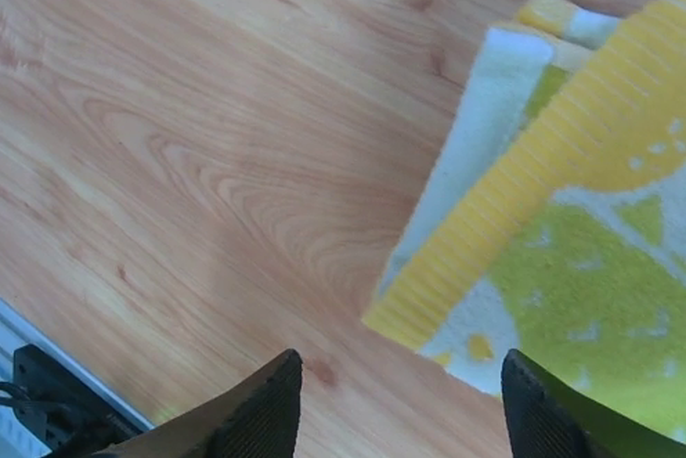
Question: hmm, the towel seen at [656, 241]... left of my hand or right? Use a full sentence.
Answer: To bring the tool in line with the towel seen at [656, 241], nudge it right.

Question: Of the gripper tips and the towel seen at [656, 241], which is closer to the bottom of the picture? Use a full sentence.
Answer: The gripper tips are nearer the bottom of the picture than the towel seen at [656, 241].

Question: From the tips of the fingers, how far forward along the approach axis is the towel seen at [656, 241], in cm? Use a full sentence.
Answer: Counting only the direction the gripper points, the towel seen at [656, 241] is ahead of the jaw tips by 1.9 centimeters.

